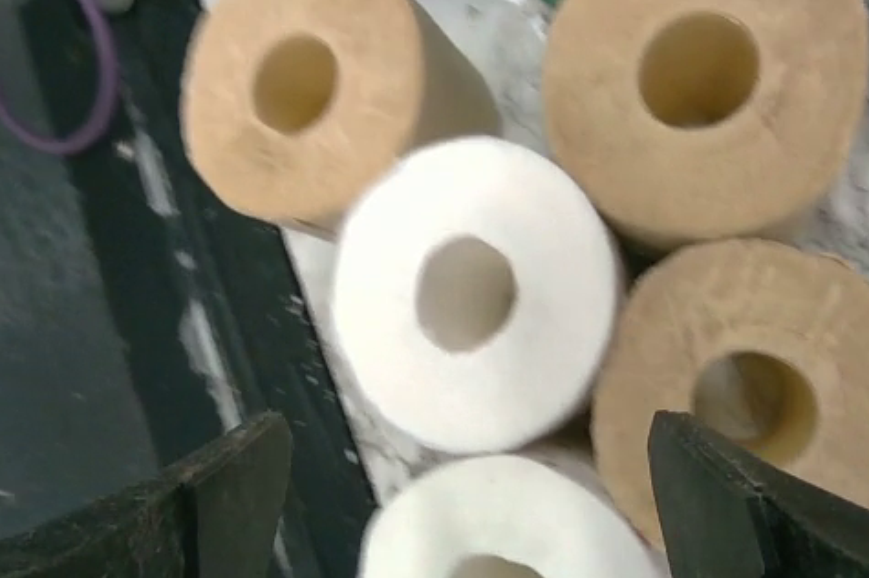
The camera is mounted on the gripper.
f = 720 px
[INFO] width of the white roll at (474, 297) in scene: 4 inches
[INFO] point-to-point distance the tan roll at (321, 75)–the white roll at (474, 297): 5 inches
